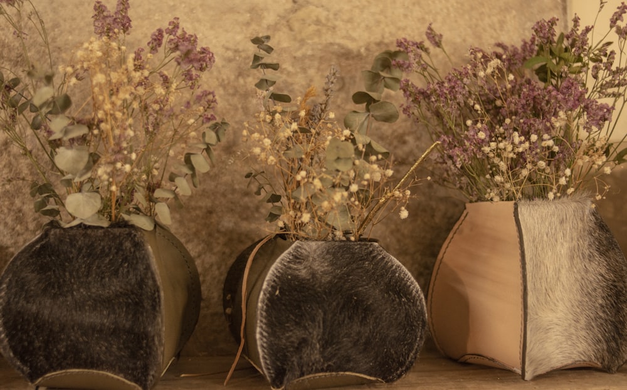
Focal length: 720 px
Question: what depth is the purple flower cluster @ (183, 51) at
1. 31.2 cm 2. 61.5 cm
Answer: 2. 61.5 cm

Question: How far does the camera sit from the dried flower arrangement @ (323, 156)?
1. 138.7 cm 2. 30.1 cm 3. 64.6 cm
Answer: 3. 64.6 cm

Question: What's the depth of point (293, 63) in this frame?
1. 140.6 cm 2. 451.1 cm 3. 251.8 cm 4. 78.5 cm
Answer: 4. 78.5 cm

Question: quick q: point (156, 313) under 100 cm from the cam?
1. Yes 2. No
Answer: 1. Yes

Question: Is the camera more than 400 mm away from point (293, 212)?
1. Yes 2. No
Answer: 1. Yes

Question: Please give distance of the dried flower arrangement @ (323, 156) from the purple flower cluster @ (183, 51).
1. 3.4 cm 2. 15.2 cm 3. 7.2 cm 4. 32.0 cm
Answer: 2. 15.2 cm

